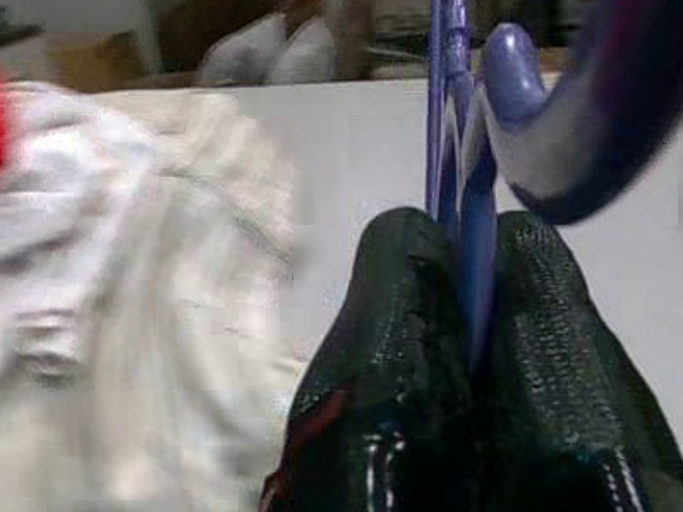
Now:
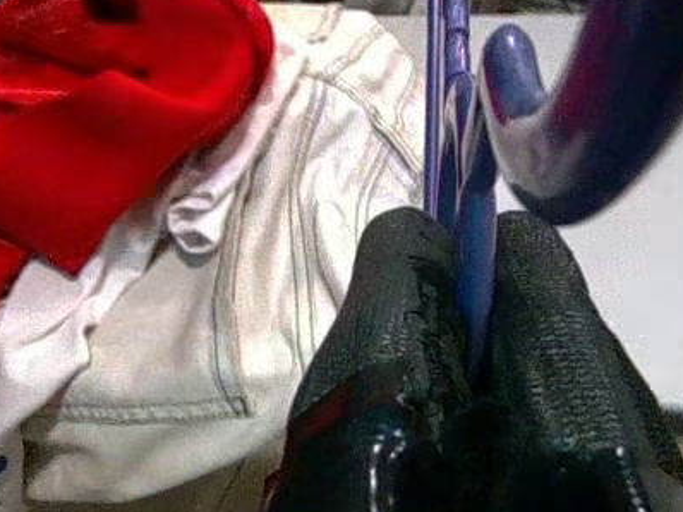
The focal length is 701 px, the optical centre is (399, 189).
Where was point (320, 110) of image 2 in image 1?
[176, 207]
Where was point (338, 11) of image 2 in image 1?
[191, 94]
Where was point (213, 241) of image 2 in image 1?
[70, 361]
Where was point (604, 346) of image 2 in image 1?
on the gripper
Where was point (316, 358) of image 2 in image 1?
on the gripper
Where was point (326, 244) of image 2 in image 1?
[195, 352]
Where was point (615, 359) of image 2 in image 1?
on the gripper
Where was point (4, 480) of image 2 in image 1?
out of view
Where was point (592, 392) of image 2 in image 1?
on the gripper
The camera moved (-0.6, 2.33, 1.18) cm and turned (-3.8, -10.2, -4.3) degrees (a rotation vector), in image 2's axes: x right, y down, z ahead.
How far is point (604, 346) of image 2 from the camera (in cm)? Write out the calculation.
Same point in image 1: it moves with the camera, so can't triangulate
Estimated depth ≈ 6.6 cm
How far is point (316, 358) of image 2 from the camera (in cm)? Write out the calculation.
Same point in image 1: it moves with the camera, so can't triangulate
Estimated depth ≈ 6.9 cm
